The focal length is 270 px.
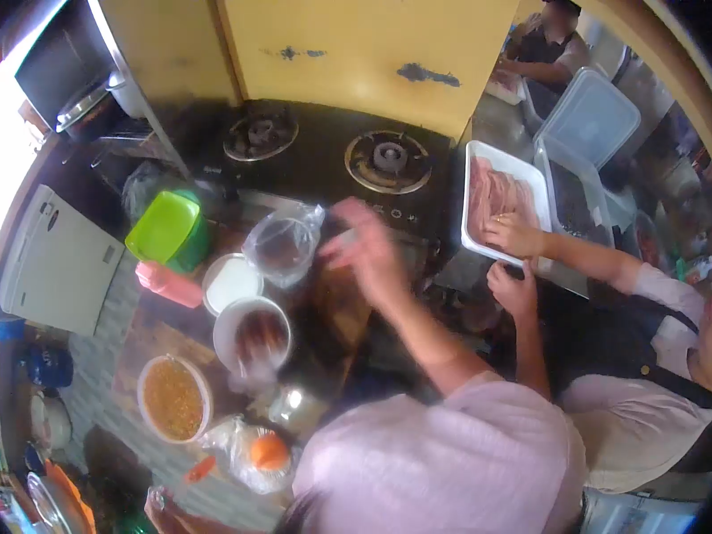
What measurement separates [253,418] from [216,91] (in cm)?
111.9

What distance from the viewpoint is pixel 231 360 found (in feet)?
1.679

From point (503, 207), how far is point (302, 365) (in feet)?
1.938

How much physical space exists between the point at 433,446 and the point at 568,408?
311 millimetres

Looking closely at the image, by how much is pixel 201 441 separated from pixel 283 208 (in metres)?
0.578

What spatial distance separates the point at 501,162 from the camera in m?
0.605

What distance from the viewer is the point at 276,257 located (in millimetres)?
551

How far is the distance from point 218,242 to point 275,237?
0.262 meters

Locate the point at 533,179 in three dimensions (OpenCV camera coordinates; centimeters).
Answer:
(47.0, -23.6, 58.6)

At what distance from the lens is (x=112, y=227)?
1.220 m

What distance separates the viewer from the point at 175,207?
0.547m

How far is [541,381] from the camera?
1.233 ft

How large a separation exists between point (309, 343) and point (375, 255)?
1.235ft

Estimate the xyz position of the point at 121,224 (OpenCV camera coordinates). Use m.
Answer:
(-1.470, -0.290, 1.235)

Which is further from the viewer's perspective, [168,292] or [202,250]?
[202,250]

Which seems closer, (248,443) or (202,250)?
(248,443)

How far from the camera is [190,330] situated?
675 millimetres

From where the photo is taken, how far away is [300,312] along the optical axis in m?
0.639

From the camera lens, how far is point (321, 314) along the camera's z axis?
63.4 centimetres

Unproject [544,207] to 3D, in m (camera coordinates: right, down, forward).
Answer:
(0.454, -0.146, 0.533)
